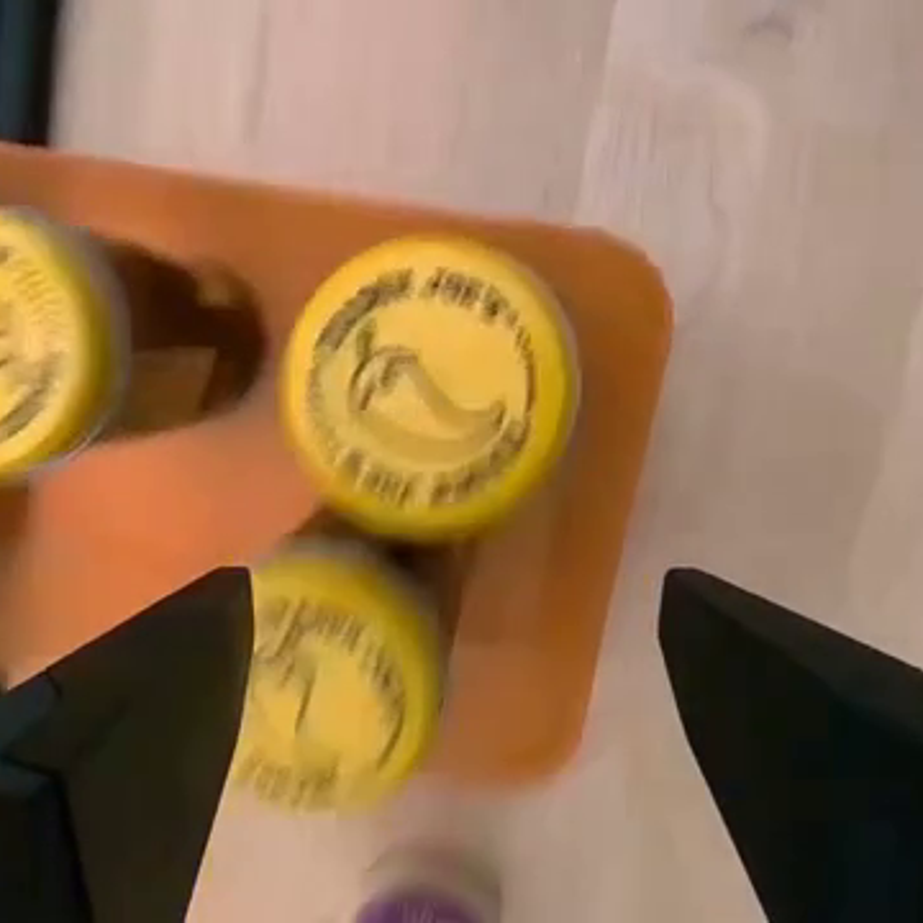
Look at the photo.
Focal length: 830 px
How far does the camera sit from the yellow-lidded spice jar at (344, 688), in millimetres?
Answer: 138 millimetres
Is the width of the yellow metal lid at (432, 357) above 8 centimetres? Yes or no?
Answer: No
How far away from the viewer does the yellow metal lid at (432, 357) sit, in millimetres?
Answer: 128 millimetres
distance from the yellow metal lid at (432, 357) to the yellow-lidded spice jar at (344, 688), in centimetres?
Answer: 5.6 centimetres
